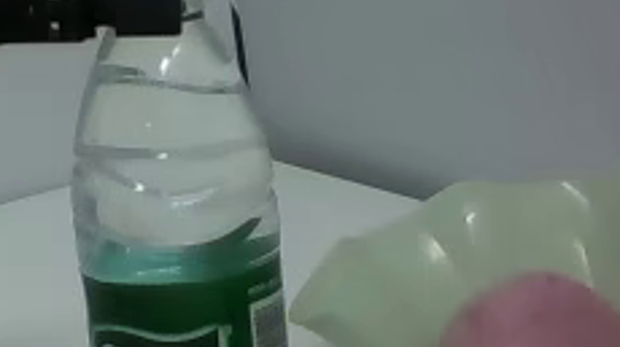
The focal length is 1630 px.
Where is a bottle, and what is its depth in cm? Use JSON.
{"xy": [176, 168], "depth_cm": 44.7}
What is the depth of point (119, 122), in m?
0.452
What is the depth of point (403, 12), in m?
0.781
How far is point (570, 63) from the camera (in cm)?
67.7
